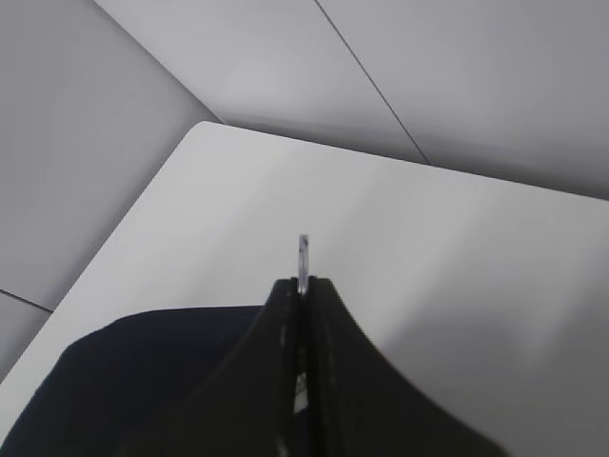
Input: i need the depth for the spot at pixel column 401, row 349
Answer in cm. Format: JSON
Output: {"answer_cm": 31.6}
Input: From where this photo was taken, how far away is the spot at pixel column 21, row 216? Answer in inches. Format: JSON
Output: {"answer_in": 25.6}
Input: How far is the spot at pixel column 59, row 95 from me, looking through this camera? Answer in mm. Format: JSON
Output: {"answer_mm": 642}
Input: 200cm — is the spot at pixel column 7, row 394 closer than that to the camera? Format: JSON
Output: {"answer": true}
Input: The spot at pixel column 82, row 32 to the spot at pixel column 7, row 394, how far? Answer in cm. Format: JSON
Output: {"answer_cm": 50.4}
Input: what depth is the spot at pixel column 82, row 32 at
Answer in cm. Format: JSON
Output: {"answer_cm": 63.9}
